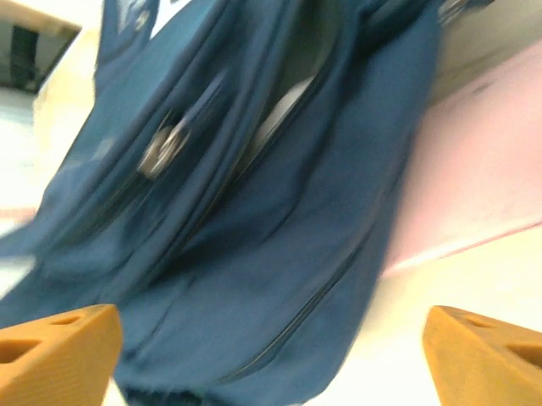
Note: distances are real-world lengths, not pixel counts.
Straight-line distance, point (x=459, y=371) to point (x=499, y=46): 6 inches.
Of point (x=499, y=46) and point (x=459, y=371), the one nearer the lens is point (x=459, y=371).
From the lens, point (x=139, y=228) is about 6 inches away.
